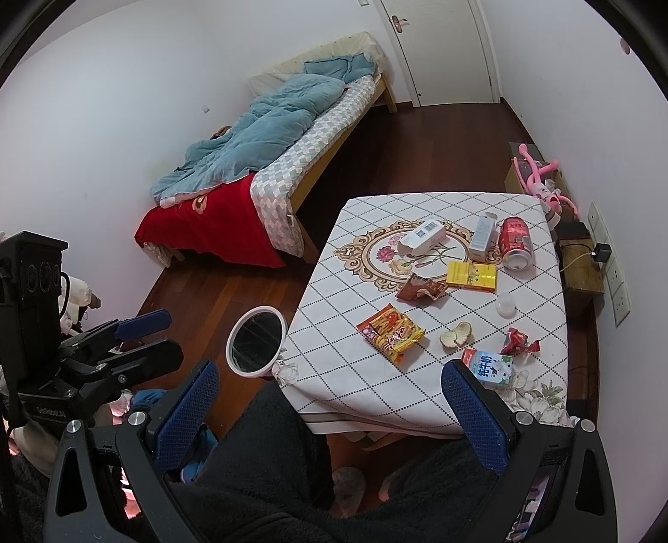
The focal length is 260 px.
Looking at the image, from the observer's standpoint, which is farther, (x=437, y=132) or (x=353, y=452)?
(x=437, y=132)

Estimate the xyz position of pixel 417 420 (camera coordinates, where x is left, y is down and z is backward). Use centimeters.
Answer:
(-13.3, 23.1, -35.4)

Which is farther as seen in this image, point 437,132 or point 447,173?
point 437,132

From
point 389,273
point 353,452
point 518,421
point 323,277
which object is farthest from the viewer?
point 353,452

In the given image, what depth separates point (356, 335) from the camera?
486 millimetres

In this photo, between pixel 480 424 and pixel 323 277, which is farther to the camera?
pixel 323 277

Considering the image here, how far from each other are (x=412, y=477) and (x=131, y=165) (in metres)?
2.397

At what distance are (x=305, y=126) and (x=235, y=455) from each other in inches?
54.12

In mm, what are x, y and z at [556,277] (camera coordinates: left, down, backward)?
(-433, 5, -380)

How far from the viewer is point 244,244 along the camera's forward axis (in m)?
1.204

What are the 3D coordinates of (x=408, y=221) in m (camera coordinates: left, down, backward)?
(-0.181, -0.122, -0.624)

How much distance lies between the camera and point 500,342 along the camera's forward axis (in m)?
0.368

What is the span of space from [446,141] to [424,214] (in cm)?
137.3

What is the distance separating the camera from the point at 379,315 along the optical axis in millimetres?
473

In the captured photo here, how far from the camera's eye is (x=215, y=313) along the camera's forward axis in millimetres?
1349

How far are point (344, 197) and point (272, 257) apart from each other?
0.618 metres

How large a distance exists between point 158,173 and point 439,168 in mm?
2109

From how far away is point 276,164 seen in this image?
1079 mm

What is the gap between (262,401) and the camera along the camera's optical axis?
459 mm

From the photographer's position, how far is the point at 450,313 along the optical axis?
1.443 ft

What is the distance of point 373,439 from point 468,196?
70.4 cm

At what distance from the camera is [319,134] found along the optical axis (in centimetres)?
117.3

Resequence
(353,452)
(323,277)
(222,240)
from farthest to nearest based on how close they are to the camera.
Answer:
(222,240) → (353,452) → (323,277)
